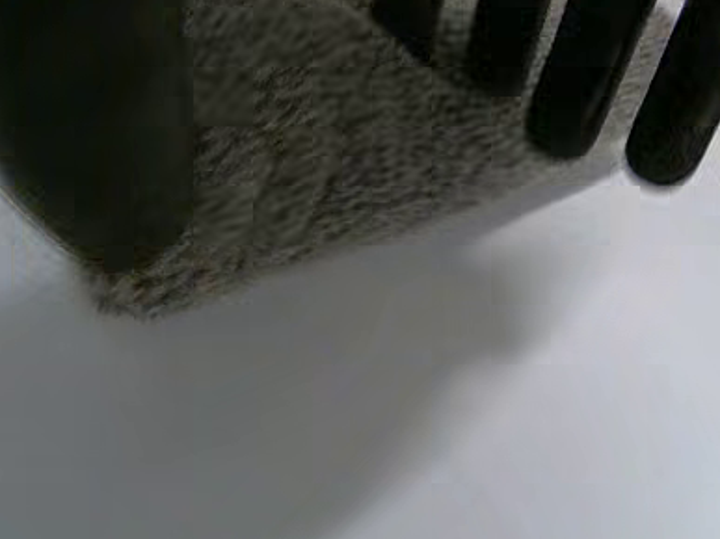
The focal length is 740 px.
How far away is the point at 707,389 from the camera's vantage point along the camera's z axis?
0.695ft

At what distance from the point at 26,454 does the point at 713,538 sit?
0.499 ft

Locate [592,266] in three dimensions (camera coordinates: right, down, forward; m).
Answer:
(0.070, -0.001, 0.217)

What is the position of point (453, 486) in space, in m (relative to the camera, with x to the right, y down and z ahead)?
(0.018, 0.041, 0.144)

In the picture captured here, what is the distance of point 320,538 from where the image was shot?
124mm

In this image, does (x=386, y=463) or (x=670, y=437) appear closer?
(x=386, y=463)

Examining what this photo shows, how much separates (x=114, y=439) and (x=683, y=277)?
0.200 m

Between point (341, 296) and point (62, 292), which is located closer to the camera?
point (62, 292)

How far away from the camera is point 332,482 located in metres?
0.131

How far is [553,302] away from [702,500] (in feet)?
0.201

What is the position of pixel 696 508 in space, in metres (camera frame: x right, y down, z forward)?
(0.083, 0.059, 0.178)

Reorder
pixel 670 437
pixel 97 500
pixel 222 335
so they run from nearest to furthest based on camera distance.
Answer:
1. pixel 97 500
2. pixel 222 335
3. pixel 670 437

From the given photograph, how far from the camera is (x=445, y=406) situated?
0.155 metres

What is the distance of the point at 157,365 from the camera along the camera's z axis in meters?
0.128

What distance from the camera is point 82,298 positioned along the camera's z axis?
129 millimetres

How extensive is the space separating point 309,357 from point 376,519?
0.107ft

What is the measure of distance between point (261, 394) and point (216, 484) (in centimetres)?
1.9

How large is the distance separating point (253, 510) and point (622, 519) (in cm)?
8.7

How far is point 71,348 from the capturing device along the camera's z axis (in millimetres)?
123

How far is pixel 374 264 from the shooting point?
0.560 feet

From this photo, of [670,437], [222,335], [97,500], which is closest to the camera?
[97,500]

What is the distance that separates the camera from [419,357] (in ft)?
0.525

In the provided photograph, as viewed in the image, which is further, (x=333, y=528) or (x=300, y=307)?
(x=300, y=307)
